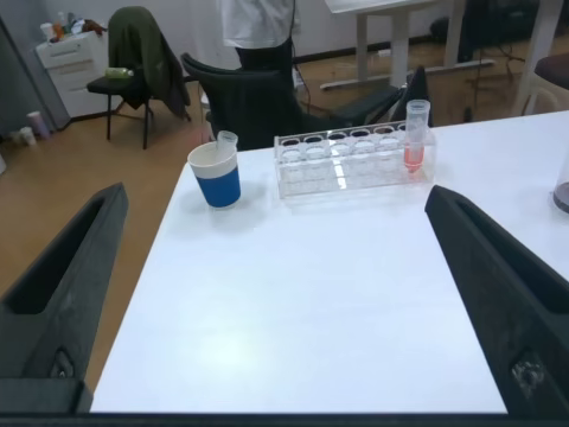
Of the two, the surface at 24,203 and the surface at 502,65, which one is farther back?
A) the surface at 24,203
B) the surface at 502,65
B
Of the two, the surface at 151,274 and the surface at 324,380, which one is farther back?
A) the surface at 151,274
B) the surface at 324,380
A
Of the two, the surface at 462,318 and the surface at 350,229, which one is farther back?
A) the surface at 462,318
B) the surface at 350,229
B
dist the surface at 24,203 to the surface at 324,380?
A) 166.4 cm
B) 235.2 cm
B
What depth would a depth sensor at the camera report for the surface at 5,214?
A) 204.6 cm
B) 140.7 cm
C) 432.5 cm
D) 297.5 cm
A
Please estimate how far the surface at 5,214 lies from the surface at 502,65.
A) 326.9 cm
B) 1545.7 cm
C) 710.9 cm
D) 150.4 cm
A
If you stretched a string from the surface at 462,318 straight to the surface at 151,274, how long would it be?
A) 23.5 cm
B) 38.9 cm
B
